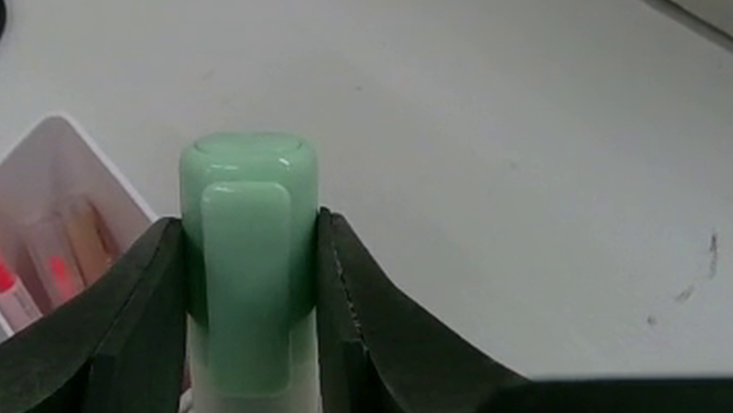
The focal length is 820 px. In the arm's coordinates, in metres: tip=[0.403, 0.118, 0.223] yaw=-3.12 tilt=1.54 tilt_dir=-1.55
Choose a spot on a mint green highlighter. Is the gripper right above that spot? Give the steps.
Mint green highlighter: at (248, 184)
Going straight down, the gripper lands at: (254, 235)
Error right in the picture ≈ -0.001 m
Error up in the picture ≈ -0.001 m
Picture right, in the arm's axes = (cos(yaw), sin(yaw)) = (cos(-3.12), sin(-3.12)) = (-1.000, -0.022)
Picture up, in the arm's axes = (-sin(yaw), cos(yaw)) = (0.022, -1.000)
Move = error right × picture right + error up × picture up = -0.001 × (-1.000, -0.022) + (-0.001) × (0.022, -1.000) = (0.001, 0.001) m
Target = tip + move = (0.403, 0.118) + (0.001, 0.001) = (0.404, 0.119) m
Distance to move = √(0.001² + 0.001²) = 0.001 m
Lined up (within 0.02 m)? 0.001 < 0.02, so yes
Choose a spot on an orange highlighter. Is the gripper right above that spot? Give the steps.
Orange highlighter: at (1, 290)
Going straight down, the gripper lands at: (254, 235)
Error right in the picture ≈ -0.077 m
Error up in the picture ≈ 0.039 m (measured parallel to the ground, though from here the point appears below the landing spot)
Picture right, in the arm's axes = (cos(yaw), sin(yaw)) = (cos(-3.12), sin(-3.12)) = (-1.000, -0.022)
Picture up, in the arm's axes = (-sin(yaw), cos(yaw)) = (0.022, -1.000)
Move = error right × picture right + error up × picture up = -0.077 × (-1.000, -0.022) + 0.039 × (0.022, -1.000) = (0.078, -0.037) m
Target = tip + move = (0.403, 0.118) + (0.078, -0.037) = (0.481, 0.081) m
Distance to move = √(0.078² + (-0.037)²) = 0.086 m
Lined up (within 0.02 m)? 0.086 ≥ 0.02, so no
